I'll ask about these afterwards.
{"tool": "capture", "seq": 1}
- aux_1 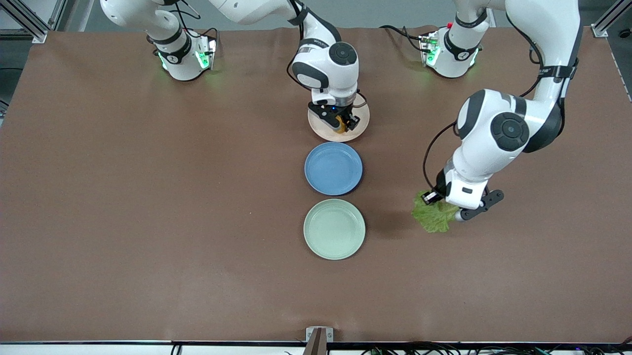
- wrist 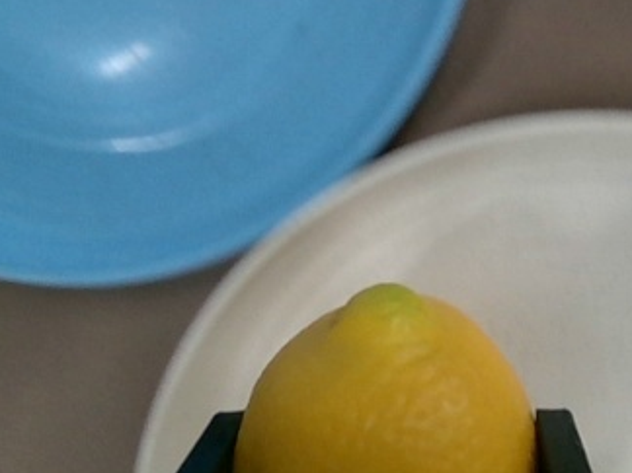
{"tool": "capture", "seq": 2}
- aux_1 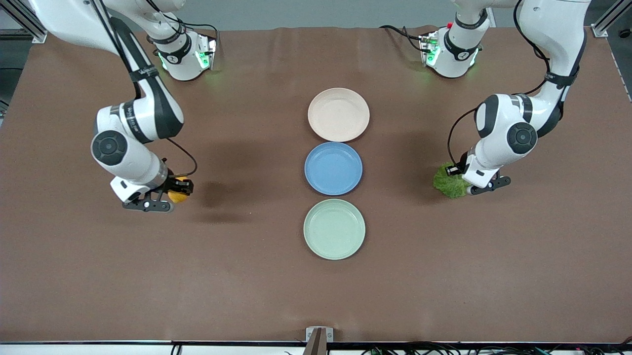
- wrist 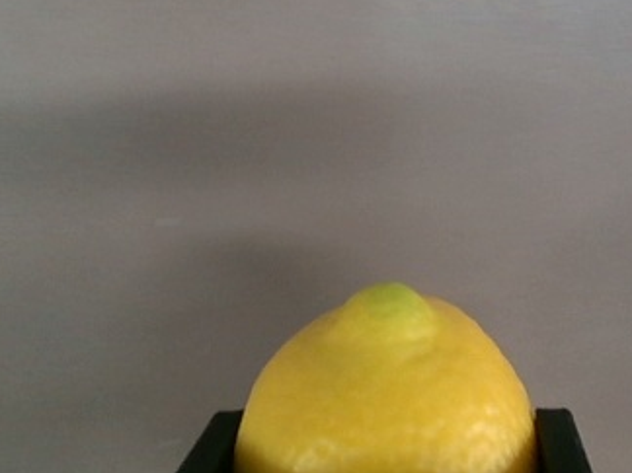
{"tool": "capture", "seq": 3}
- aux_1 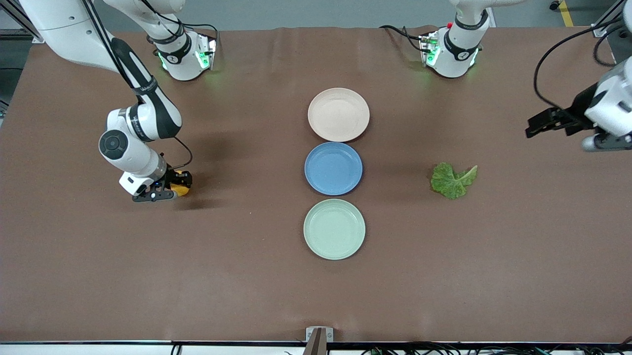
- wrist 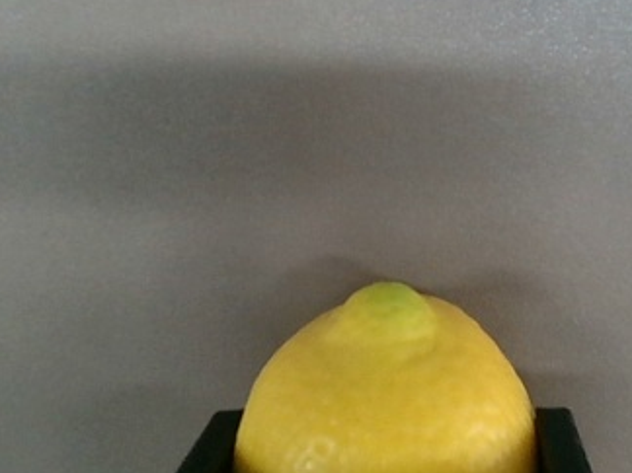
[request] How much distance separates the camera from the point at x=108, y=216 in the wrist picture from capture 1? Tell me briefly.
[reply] About 19 cm from the camera.
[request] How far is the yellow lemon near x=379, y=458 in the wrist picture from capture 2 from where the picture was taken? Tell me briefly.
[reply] Maybe 13 cm.
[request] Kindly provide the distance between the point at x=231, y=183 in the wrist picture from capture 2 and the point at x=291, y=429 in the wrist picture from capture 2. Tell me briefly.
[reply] Around 14 cm.
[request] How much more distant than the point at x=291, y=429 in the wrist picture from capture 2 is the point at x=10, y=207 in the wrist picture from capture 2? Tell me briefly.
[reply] The point at x=10, y=207 in the wrist picture from capture 2 sits 14 cm further back.
